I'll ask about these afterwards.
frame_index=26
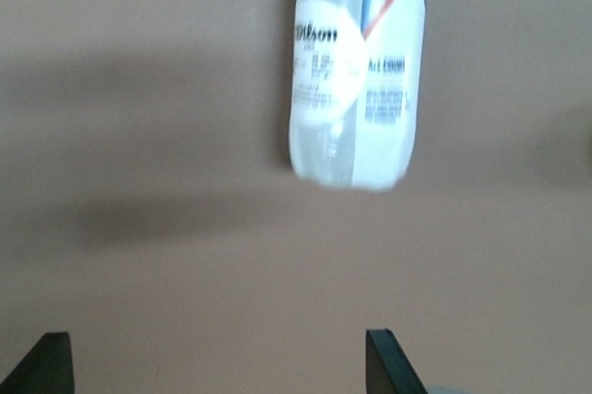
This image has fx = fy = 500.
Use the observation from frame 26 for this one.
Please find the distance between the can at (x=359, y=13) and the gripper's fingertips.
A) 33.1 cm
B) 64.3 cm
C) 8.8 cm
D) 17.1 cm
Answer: D) 17.1 cm
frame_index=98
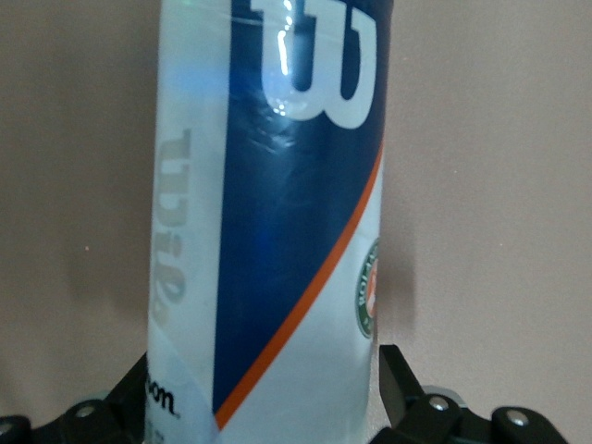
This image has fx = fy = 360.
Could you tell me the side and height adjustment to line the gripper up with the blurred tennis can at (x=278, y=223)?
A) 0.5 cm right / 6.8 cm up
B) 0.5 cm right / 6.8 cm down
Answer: A) 0.5 cm right / 6.8 cm up
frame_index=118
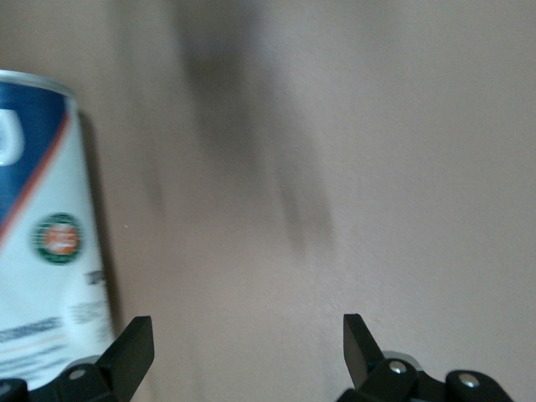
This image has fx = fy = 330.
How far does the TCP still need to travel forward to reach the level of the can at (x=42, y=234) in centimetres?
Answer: 2.6 cm.
